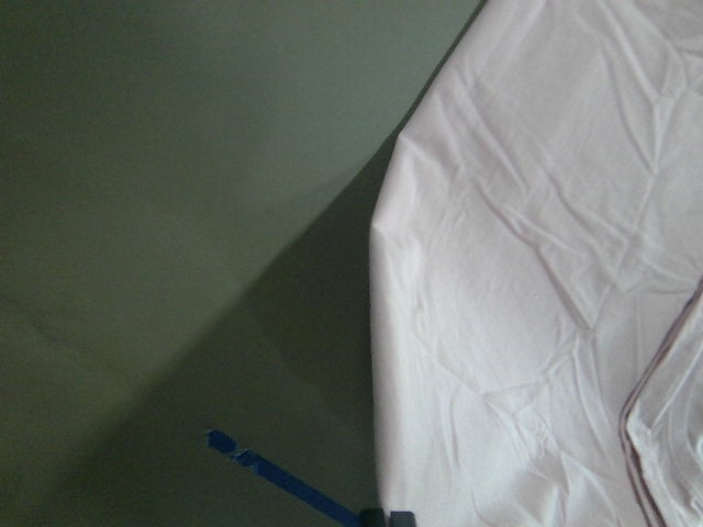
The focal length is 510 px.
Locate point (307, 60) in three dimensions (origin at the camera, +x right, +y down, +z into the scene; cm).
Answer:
(-2.6, -11.7, 29.1)

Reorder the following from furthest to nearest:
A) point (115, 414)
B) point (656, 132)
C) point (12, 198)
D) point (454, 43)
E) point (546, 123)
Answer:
point (656, 132), point (546, 123), point (454, 43), point (115, 414), point (12, 198)

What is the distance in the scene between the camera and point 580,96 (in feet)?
1.108

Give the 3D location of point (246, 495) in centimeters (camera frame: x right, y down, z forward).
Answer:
(-6.3, 13.8, 30.7)

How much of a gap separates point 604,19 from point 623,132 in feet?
0.247

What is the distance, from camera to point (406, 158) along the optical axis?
12.28 inches

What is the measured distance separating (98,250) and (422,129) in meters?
0.198

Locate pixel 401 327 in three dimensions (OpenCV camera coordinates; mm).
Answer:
(30, 38, 314)

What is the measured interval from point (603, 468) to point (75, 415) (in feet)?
1.163

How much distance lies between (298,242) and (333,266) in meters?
0.026

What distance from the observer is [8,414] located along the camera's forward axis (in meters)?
0.269

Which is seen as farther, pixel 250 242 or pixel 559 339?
pixel 559 339

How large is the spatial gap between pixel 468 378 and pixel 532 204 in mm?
122

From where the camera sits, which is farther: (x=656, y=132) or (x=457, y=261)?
(x=656, y=132)

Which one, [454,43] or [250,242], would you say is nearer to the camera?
[250,242]

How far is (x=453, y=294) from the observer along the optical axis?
0.328 meters

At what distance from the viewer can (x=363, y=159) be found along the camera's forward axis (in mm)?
305

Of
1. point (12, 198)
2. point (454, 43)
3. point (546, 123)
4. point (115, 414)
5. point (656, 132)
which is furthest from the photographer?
point (656, 132)

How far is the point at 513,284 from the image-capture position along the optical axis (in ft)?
1.109

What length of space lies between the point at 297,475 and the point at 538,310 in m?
0.190

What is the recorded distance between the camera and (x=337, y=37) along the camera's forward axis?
29.4 cm

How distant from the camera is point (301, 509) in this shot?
31.6 cm

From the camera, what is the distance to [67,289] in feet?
0.885
